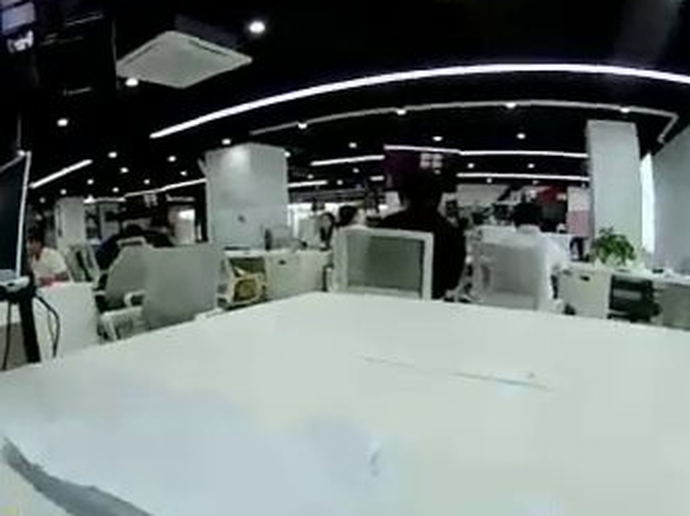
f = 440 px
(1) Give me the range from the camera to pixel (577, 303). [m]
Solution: 2.79
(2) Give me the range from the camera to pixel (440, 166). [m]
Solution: 3.21
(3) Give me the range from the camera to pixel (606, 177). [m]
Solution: 4.95
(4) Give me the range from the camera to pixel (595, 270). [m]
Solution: 2.73
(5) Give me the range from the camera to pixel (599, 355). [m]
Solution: 0.67
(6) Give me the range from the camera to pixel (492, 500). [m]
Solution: 0.28
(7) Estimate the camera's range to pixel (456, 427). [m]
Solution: 0.41
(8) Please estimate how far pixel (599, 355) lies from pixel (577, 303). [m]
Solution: 2.44
